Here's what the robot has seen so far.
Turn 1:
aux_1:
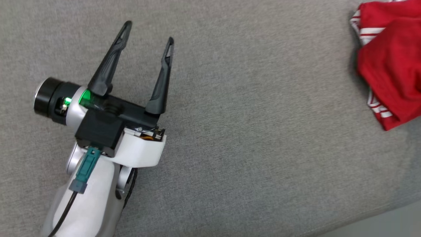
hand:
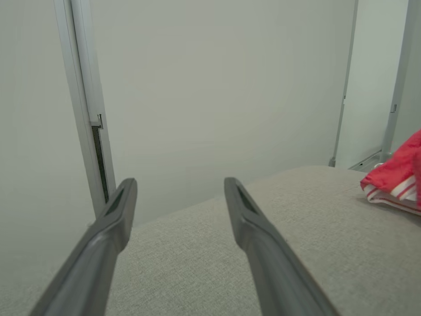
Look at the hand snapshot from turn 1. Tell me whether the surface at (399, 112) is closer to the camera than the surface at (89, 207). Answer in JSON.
{"result": false}
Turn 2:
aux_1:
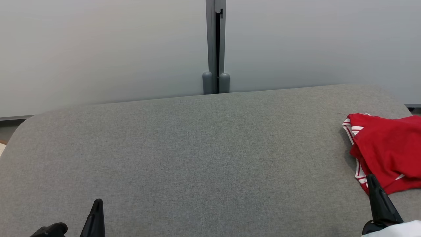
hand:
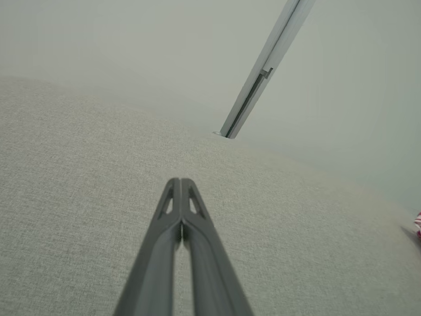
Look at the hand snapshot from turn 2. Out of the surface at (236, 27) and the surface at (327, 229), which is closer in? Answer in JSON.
{"result": "surface at (327, 229)"}
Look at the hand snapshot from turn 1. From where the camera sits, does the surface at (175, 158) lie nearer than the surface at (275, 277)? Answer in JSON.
{"result": false}
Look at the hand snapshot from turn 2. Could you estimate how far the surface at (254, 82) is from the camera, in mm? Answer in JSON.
{"result_mm": 761}
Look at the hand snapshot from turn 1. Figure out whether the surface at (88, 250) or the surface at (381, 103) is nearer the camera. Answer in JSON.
{"result": "surface at (88, 250)"}
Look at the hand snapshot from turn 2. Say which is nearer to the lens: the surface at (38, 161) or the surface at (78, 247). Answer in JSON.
{"result": "surface at (78, 247)"}
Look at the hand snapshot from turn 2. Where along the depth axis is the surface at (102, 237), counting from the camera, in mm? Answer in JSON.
{"result_mm": 193}
